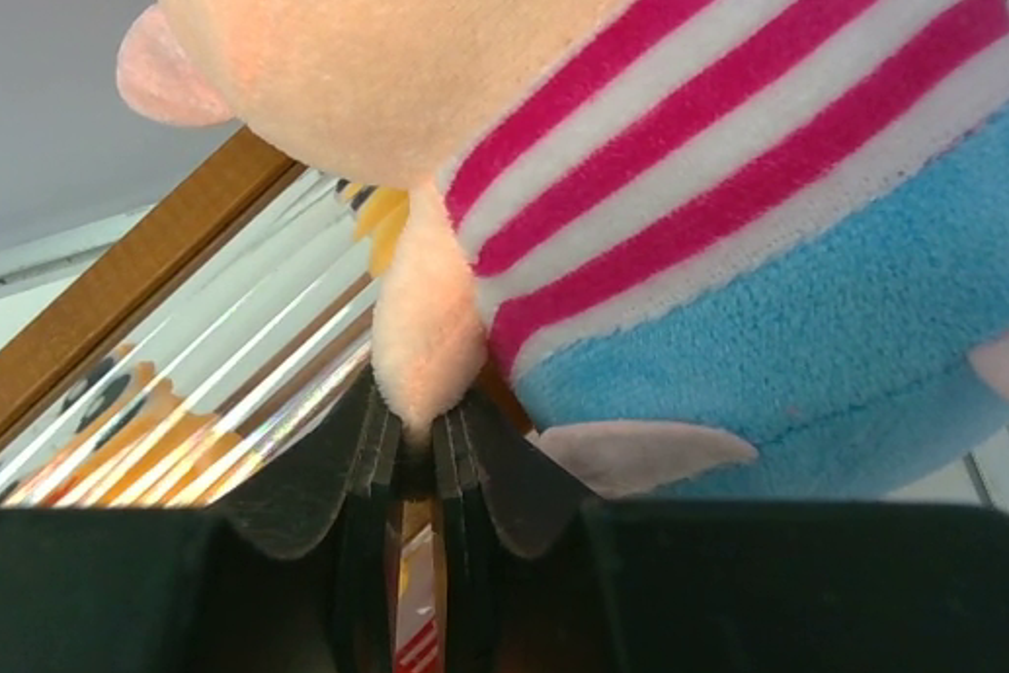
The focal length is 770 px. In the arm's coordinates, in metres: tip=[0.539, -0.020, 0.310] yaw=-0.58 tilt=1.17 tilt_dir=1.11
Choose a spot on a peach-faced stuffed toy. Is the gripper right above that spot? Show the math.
Peach-faced stuffed toy: pixel (703, 102)
Going straight down, the gripper lands at: (404, 371)
Gap right in the image ≈ 0.052 m
Gap up in the image ≈ 0.022 m
Image right, in the arm's axes = (cos(yaw), sin(yaw)) = (cos(-0.58), sin(-0.58)) = (0.836, -0.548)
Image up, in the arm's axes = (-sin(yaw), cos(yaw)) = (0.548, 0.836)
Move = gap right × image right + gap up × image up = 0.052 × (0.836, -0.548) + 0.022 × (0.548, 0.836) = (0.056, -0.010) m
Goal = tip + move = (0.539, -0.020) + (0.056, -0.010) = (0.595, -0.030) m
Distance to move = √(0.056² + (-0.010)²) = 0.057 m
Lined up (within 0.02 m)? 0.057 ≥ 0.02, so no
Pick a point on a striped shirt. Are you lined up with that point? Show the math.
Striped shirt: pixel (816, 47)
Going straight down, the gripper lands at: (404, 371)
Gap right in the image ≈ 0.065 m
Gap up in the image ≈ 0.026 m
Image right, in the arm's axes = (cos(yaw), sin(yaw)) = (cos(-0.58), sin(-0.58)) = (0.836, -0.548)
Image up, in the arm's axes = (-sin(yaw), cos(yaw)) = (0.548, 0.836)
Move = gap right × image right + gap up × image up = 0.065 × (0.836, -0.548) + 0.026 × (0.548, 0.836) = (0.069, -0.014) m
Goal = tip + move = (0.539, -0.020) + (0.069, -0.014) = (0.608, -0.034) m
Distance to move = √(0.069² + (-0.014)²) = 0.070 m
Lined up (within 0.02 m)? 0.070 ≥ 0.02, so no
